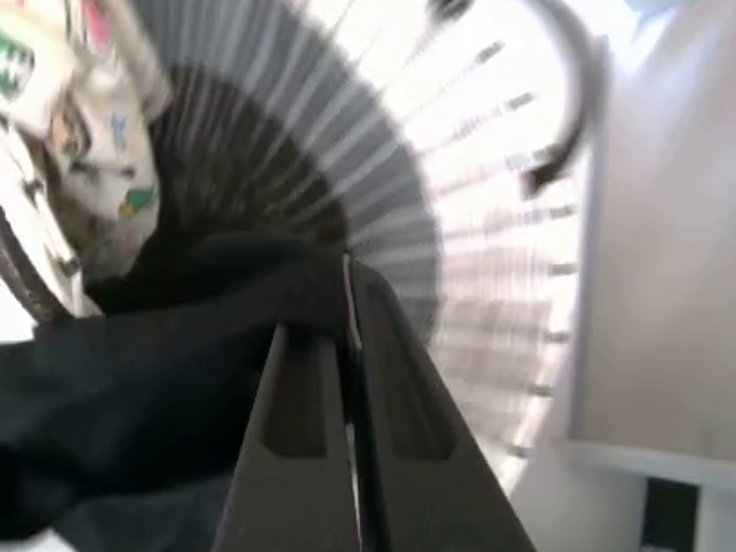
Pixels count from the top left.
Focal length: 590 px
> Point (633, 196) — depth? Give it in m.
1.058 m or so.
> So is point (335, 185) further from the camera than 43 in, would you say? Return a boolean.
False
